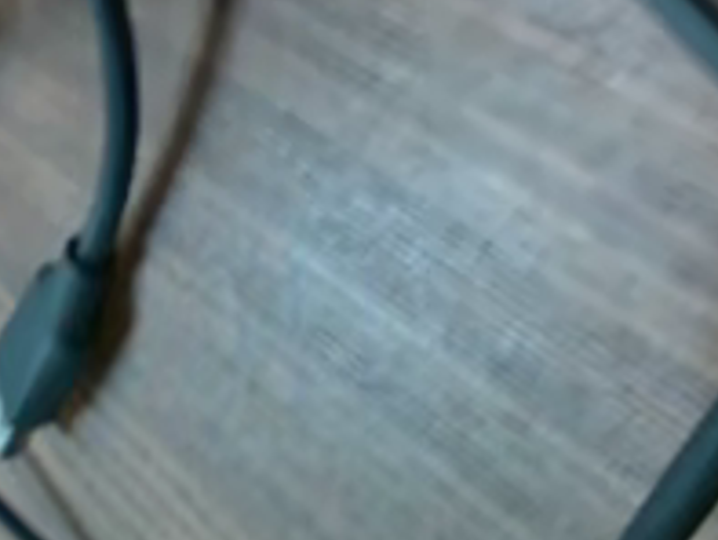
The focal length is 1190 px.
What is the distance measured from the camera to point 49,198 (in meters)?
0.168

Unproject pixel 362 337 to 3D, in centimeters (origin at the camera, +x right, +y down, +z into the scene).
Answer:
(0.0, 0.7, 12.8)

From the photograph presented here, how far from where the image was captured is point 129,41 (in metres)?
0.135

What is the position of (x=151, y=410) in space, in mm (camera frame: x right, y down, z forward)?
(-29, 20, 164)

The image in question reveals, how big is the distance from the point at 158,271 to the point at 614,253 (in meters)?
0.070

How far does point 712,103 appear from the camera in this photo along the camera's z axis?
0.092 meters

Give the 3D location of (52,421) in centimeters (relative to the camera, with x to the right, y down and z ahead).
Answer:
(-5.0, 2.5, 18.8)

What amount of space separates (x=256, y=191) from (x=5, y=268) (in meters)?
0.067

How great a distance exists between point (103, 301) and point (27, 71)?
0.033 m

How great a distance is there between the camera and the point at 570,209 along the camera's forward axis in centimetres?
10.4

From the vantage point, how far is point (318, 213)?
5.01 inches

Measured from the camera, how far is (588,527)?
112 millimetres

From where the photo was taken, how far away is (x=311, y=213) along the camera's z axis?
12.8cm

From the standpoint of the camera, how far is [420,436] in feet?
0.410

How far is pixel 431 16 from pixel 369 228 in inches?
0.91

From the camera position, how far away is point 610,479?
0.108 metres

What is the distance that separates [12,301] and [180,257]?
50mm
